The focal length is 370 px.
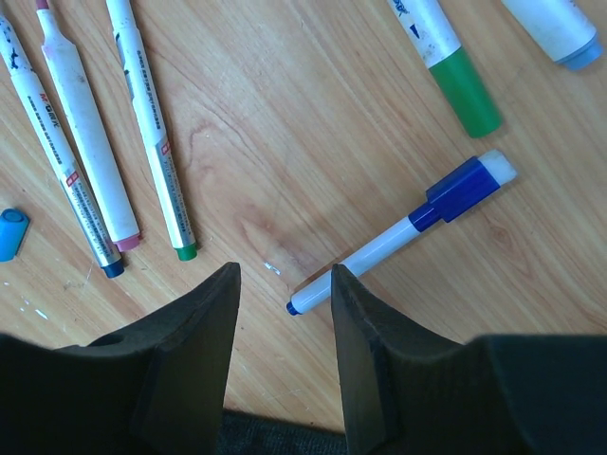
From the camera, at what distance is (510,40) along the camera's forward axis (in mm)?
125

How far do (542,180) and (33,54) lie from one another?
219 millimetres

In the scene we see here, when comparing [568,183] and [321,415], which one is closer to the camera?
[568,183]

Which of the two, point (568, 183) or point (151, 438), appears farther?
point (568, 183)

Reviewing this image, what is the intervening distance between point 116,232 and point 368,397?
146mm

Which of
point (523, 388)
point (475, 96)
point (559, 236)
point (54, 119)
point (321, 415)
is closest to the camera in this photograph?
point (523, 388)

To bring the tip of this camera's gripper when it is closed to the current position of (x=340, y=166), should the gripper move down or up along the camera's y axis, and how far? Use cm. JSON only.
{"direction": "up", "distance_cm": 4.4}

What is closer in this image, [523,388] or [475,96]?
[523,388]

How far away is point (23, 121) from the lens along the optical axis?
0.573ft

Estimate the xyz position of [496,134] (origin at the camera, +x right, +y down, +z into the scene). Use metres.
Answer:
(0.073, -0.034, 0.136)

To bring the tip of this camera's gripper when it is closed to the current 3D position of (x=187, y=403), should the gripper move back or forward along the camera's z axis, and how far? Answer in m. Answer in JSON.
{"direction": "back", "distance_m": 0.069}

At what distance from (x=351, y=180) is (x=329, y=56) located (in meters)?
0.05

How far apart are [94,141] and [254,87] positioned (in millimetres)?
76

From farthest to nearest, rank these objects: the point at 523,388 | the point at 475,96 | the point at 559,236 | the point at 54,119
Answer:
the point at 54,119, the point at 559,236, the point at 475,96, the point at 523,388

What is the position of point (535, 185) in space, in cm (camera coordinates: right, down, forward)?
(9.0, -1.5, 14.0)

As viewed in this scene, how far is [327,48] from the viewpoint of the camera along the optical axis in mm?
137

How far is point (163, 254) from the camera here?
18.6 centimetres

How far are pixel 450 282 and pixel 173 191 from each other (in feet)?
0.42

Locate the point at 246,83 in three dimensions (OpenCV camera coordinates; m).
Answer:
(-0.022, -0.057, 0.148)

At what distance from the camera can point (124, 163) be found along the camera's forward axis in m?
0.17

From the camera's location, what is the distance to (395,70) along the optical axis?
135 millimetres

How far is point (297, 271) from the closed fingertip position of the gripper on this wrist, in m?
0.03

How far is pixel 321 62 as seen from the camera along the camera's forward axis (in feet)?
0.46

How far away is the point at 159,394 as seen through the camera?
0.06 m

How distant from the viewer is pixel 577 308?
6.08 inches

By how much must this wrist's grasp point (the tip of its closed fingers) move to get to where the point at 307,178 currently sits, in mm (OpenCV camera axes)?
(9, -39, 8)

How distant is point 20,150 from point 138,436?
7.03 inches
